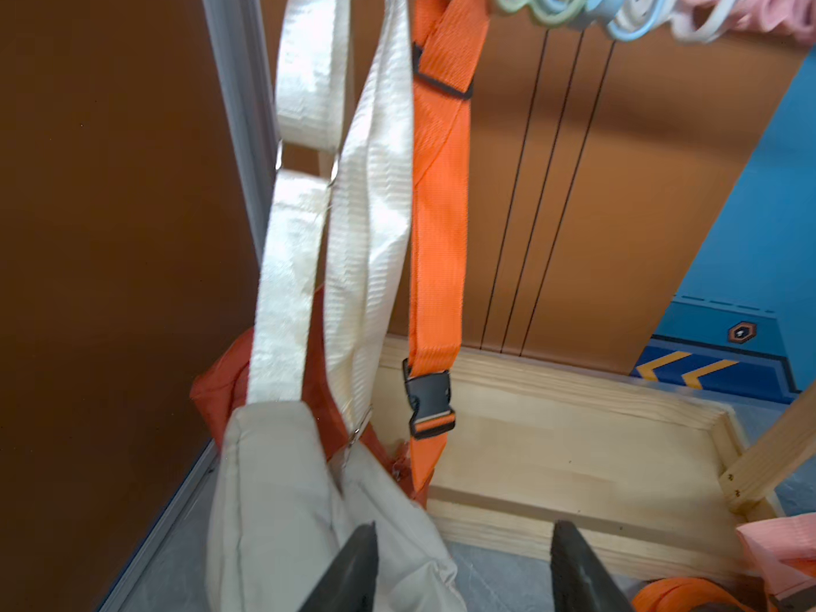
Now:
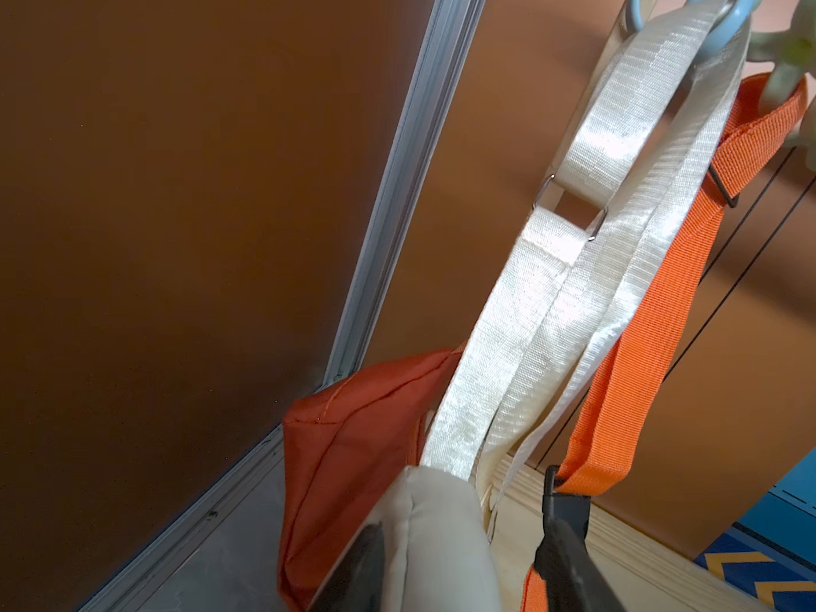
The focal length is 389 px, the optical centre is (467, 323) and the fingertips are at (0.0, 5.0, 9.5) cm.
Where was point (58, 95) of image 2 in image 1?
out of view
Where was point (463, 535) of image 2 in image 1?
[284, 438]
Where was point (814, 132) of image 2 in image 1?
[499, 6]
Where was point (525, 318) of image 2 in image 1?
[302, 264]
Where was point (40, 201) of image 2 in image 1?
out of view
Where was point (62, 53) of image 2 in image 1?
out of view
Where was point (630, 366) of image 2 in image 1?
[432, 265]
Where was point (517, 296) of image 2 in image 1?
[289, 249]
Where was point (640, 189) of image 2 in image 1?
[357, 116]
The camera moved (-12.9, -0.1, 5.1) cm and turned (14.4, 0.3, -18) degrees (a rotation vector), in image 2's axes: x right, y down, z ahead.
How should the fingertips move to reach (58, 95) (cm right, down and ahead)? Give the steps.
In image 1: out of view, so can't triangulate
Depth ≈ 15.7 cm
Right of the camera ≈ -16.5 cm
Down from the camera ≈ -8.7 cm
From the fingertips = (right, down, depth) - fingertips = (-16.5, -8.7, 15.7) - (0.0, 5.0, 9.5) = (-16.5, -13.7, 6.2) cm
Between the fingers? no
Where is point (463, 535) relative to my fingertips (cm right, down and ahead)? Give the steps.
In image 1: (284, 438)
Lens distortion: small
Without the rotation = (284, 438) rotated by (-14.4, -0.3, 18) degrees = (219, 481)
Parallax in x = 219 - 463 = -244 px
Pixels from centre = 219 - 467 = -248 px
Depth = (focal length * move right - pixels from centre * move ahead) / parallax = (389 * (-12.9) - (-248) * 5.1) / (-244) = (-5018.1 - (-1264.8)) / (-244) = -3753.3 / (-244) = 15.4 cm
Right of the camera ≈ -0.2 cm
Down from the camera ≈ 7.9 cm
From the fingertips = (right, down, depth) - fingertips = (-0.2, 7.9, 15.4) - (0.0, 5.0, 9.5) = (-0.2, 2.9, 5.9) cm
Between the fingers? no
